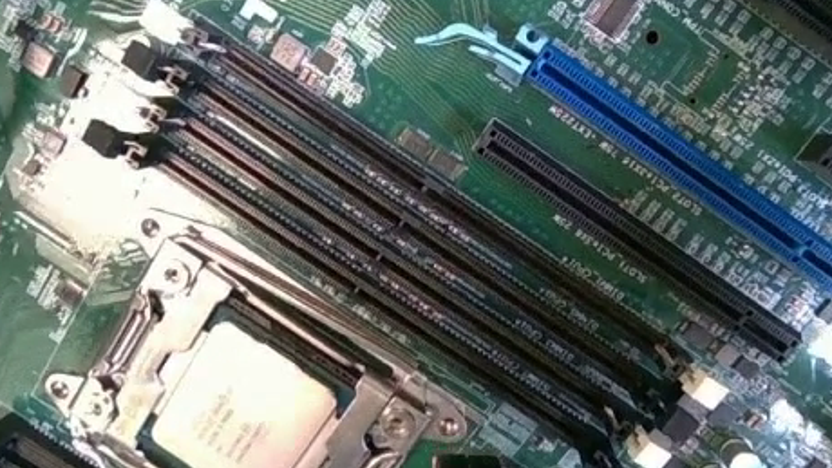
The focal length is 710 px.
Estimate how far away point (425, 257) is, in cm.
17.7
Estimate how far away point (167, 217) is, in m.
0.18
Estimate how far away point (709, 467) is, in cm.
18.4
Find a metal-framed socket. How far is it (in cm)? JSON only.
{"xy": [122, 367], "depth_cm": 18.9}
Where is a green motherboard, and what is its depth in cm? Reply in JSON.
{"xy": [377, 24], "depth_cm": 16.6}
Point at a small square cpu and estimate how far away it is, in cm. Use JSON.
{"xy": [237, 416], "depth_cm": 18.7}
